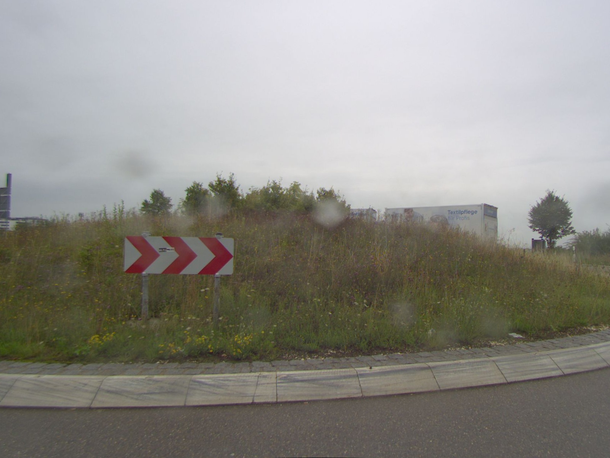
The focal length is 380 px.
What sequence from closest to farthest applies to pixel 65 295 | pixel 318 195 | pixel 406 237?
1. pixel 65 295
2. pixel 406 237
3. pixel 318 195

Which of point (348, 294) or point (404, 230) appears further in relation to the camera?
point (404, 230)

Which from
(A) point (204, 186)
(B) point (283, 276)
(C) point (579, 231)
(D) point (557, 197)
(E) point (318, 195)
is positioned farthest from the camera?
(D) point (557, 197)

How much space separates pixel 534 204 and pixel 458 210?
15.0m

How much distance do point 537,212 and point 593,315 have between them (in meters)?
31.5

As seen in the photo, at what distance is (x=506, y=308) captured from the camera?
19.4 feet

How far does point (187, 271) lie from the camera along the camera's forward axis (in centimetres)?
532

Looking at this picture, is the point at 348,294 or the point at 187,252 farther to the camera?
the point at 348,294

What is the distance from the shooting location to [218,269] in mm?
5333

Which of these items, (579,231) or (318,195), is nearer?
(318,195)

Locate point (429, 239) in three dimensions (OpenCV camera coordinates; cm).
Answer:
(335, 27, 996)

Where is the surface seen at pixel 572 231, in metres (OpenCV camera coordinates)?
(22.11, 0.18, 30.13)

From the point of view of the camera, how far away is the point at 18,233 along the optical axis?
11273mm

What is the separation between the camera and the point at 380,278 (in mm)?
6854

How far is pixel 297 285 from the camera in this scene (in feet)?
21.2

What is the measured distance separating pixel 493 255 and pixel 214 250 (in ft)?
24.4

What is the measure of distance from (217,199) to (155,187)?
1270 inches

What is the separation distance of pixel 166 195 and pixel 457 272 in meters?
39.6

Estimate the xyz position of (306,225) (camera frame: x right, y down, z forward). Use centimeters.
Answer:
(5, -8, 976)

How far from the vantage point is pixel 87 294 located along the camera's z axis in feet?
16.6

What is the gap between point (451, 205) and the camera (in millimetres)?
24490

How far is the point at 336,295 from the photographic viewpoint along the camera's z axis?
644 centimetres

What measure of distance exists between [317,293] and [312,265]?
1303 millimetres
